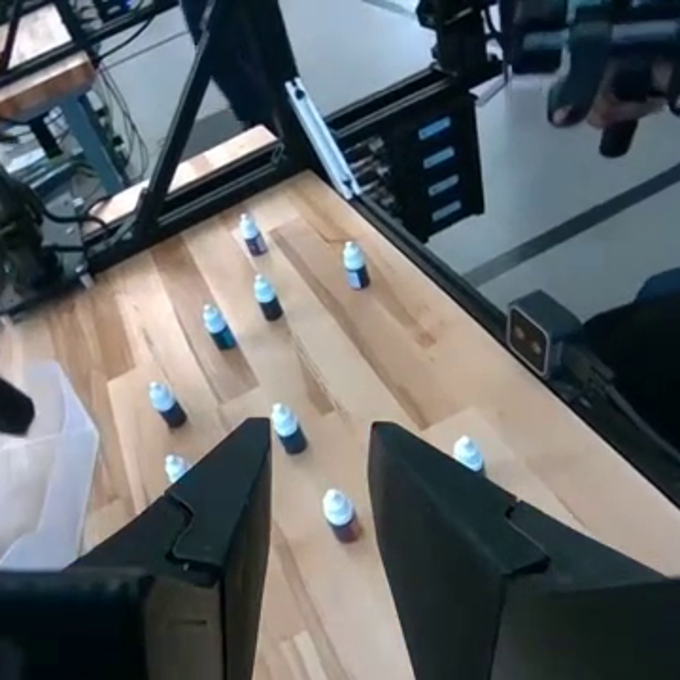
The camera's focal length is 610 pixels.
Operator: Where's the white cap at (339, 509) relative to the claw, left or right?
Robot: right
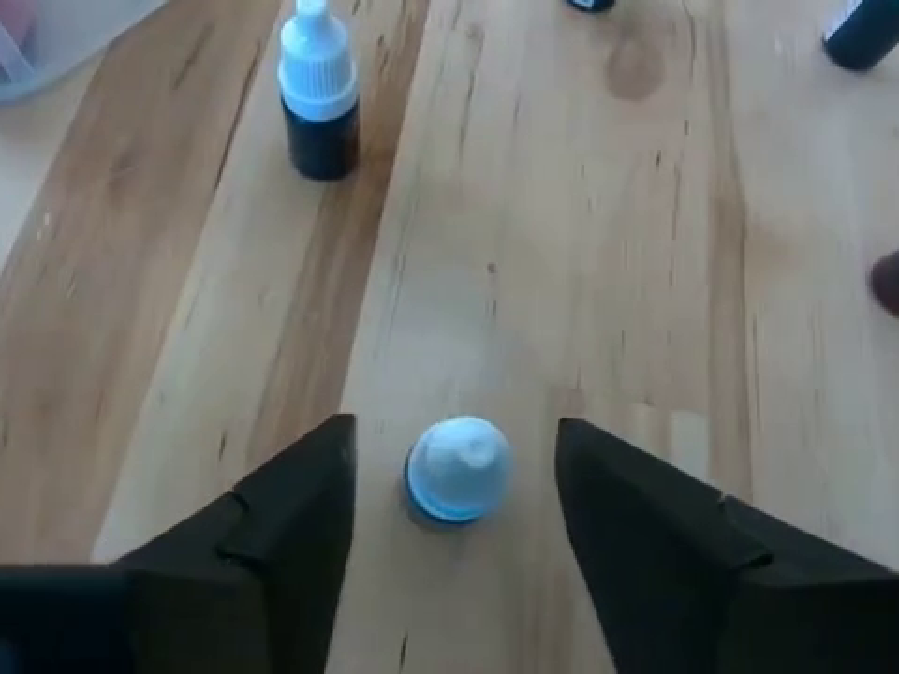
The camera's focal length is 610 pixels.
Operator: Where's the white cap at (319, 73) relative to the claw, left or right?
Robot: left
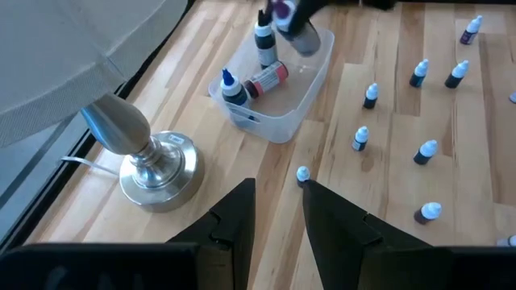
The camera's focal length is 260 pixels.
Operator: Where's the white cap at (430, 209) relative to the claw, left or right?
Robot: right
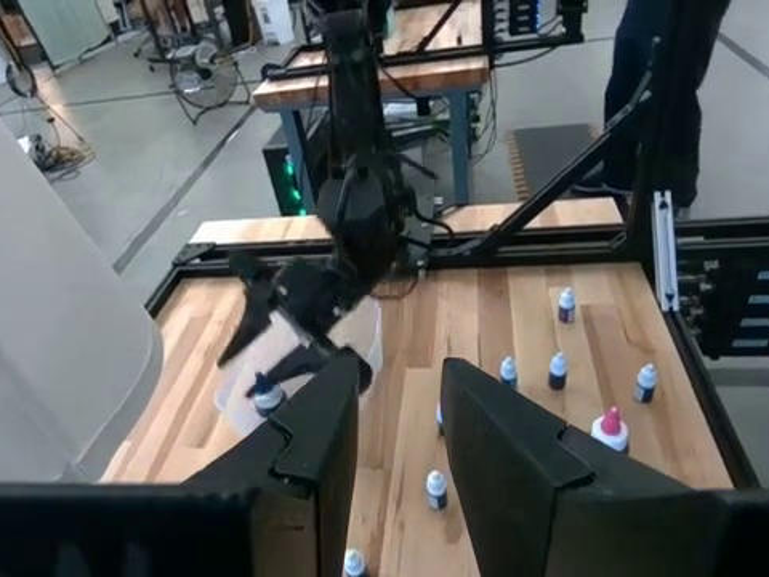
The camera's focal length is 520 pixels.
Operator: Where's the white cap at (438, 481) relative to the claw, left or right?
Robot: right
